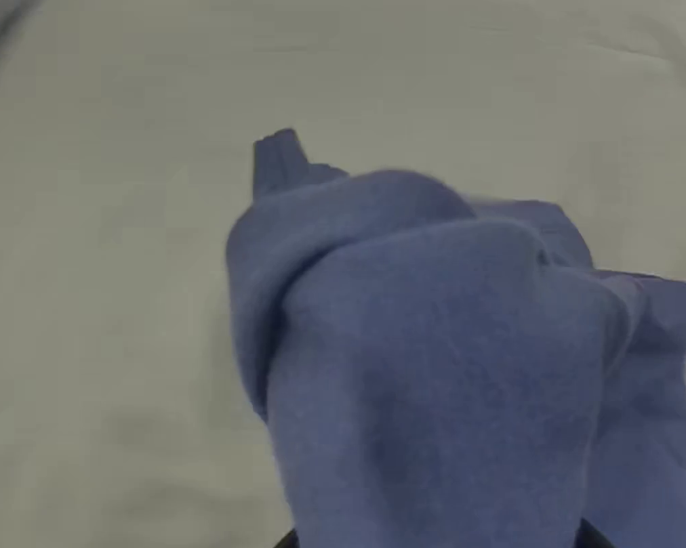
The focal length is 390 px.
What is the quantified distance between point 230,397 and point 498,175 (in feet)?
0.587

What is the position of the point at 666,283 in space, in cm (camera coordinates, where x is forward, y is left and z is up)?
(15.4, -17.0, -0.1)

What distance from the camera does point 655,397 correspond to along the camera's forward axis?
142 mm

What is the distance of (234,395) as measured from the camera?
0.603 feet

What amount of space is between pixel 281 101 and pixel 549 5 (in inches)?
8.40

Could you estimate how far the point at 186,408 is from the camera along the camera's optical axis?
188 mm

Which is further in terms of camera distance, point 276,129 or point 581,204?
point 276,129

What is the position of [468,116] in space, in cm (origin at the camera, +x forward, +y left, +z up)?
(20.2, -6.7, 9.2)

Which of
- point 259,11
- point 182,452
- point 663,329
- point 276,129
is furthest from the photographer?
point 259,11

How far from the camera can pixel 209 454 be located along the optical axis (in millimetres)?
179

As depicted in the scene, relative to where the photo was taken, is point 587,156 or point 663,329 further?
point 587,156

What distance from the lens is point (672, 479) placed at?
0.411 ft

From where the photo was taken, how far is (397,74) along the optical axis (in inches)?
8.57

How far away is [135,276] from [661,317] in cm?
29.3

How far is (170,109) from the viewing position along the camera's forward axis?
0.243 meters

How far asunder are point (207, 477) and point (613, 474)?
19.9cm

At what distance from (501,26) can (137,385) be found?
0.321m

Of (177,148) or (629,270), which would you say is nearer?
(629,270)

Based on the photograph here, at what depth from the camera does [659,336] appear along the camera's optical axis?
0.147 metres

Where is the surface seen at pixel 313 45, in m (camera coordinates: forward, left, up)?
(0.236, 0.028, 0.153)

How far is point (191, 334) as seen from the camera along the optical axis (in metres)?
0.197

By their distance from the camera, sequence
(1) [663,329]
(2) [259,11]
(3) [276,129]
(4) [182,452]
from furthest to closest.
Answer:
(2) [259,11] > (3) [276,129] > (4) [182,452] > (1) [663,329]

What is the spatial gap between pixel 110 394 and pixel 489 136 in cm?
26.1
